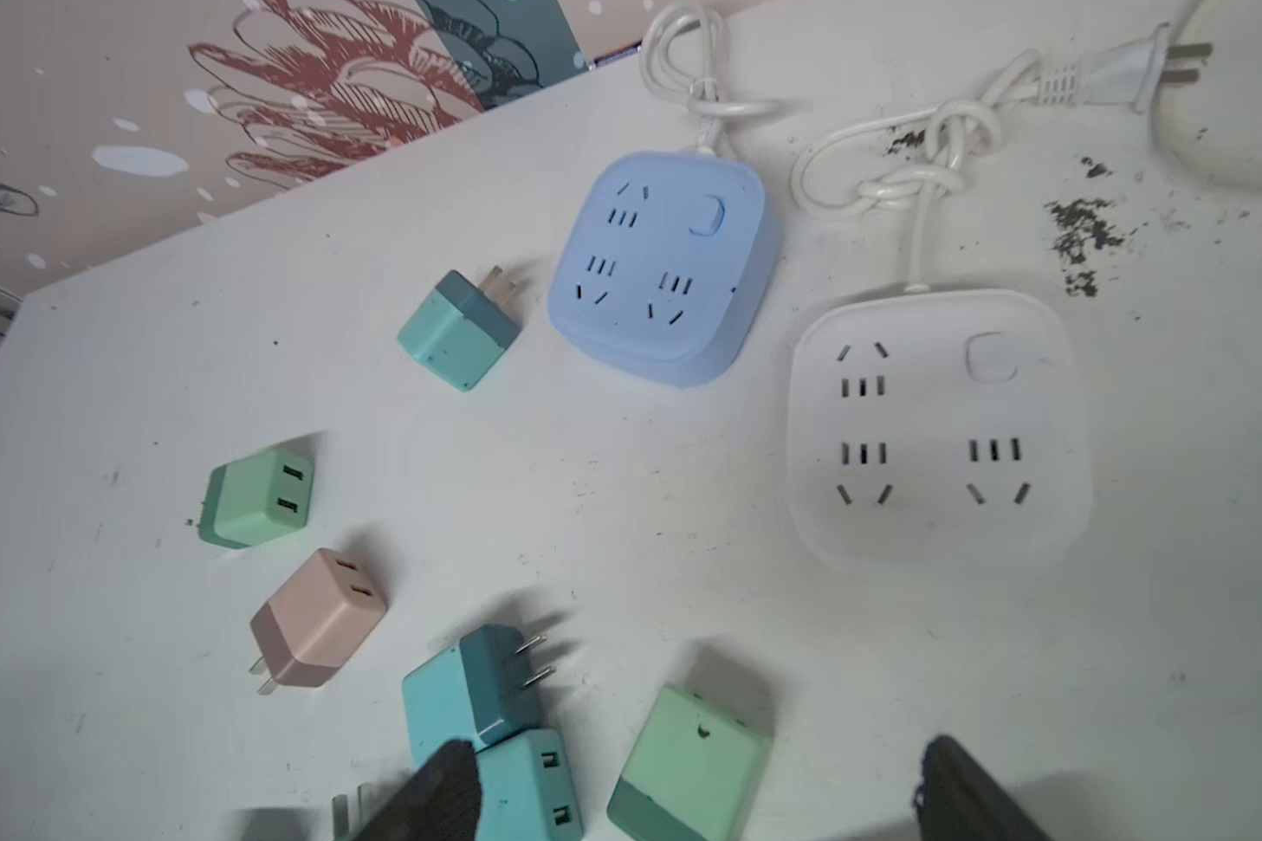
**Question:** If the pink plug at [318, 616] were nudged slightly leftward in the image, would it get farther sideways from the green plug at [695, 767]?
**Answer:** yes

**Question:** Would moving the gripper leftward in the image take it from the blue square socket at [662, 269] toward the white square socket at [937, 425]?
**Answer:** no

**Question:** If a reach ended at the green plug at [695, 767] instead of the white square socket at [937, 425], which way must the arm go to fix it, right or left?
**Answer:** right

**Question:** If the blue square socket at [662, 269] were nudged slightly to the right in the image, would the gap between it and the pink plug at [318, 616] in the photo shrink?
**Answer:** no

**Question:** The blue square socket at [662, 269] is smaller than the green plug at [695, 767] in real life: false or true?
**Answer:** false

